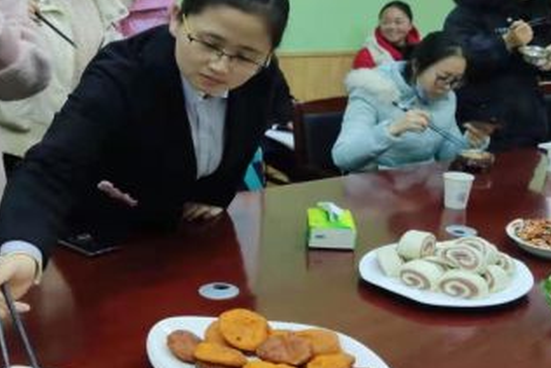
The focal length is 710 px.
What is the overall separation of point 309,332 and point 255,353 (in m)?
0.09

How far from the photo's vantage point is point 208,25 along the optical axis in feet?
3.72

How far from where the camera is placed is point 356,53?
4.77 metres

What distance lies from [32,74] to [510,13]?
1898 mm

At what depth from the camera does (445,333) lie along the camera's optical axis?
1.08 metres

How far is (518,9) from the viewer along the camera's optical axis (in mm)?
2613

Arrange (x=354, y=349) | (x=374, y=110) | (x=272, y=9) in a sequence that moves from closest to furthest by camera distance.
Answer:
(x=354, y=349) → (x=272, y=9) → (x=374, y=110)

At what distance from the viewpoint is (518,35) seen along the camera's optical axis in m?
2.47

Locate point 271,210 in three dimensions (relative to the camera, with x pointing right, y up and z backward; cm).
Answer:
(-1, -6, -161)

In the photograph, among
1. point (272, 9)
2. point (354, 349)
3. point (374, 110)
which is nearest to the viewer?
point (354, 349)

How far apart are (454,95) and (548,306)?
53.3 inches

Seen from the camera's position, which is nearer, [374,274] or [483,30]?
[374,274]

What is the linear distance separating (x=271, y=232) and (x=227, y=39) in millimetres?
480

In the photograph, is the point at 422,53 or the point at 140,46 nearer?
the point at 140,46

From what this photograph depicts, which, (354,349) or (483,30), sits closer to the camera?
(354,349)

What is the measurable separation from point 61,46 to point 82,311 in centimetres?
133

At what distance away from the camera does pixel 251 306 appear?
44.6 inches

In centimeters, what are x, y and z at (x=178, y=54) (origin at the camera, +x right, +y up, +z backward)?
(-17, 22, -122)

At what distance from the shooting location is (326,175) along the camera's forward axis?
2462 millimetres

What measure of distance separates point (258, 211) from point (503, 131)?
1432 millimetres

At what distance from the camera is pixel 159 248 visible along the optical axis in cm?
135

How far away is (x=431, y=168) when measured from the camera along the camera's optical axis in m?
2.12

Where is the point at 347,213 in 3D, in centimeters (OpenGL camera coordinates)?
(15, -6, -144)
